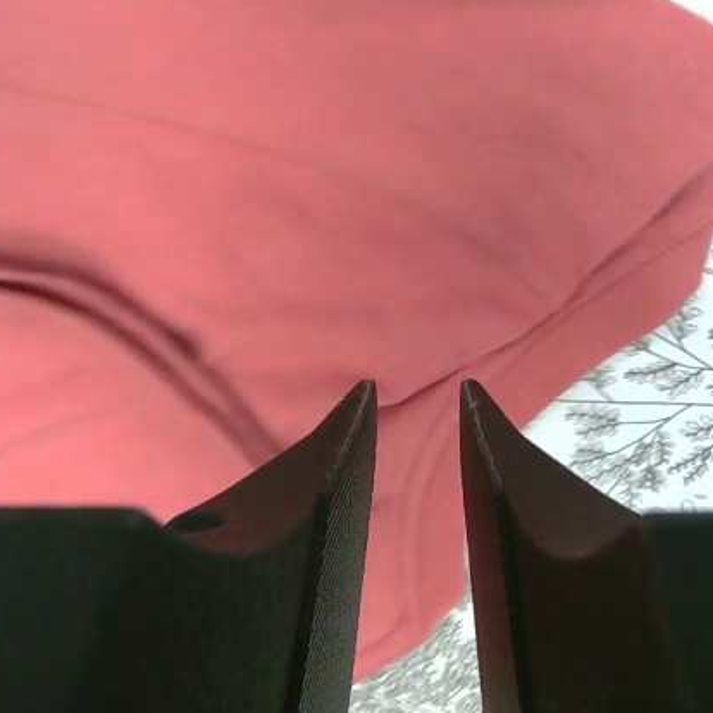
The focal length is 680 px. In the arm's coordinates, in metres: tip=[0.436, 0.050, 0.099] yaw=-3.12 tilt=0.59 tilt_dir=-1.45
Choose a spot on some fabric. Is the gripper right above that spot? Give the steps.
Fabric: pixel (259, 148)
Spot straight below the gripper: (435, 302)
Error right in the picture: about -0.055 m
Error up in the picture: about 0.048 m
Picture right, in the arm's axes = (cos(yaw), sin(yaw)) = (cos(-3.12), sin(-3.12)) = (-1.000, -0.022)
Picture up, in the arm's axes = (-sin(yaw), cos(yaw)) = (0.022, -1.000)
Move = error right * picture right + error up * picture up = -0.055 * (-1.000, -0.022) + 0.048 * (0.022, -1.000) = (0.056, -0.047) m
Goal = tip + move = (0.436, 0.050) + (0.056, -0.047) = (0.492, 0.003) m
Length of the move = sqrt(0.056^2 + (-0.047)^2) = 0.073 m
Lined up (within 0.02 m)? 0.073 >= 0.02, so no
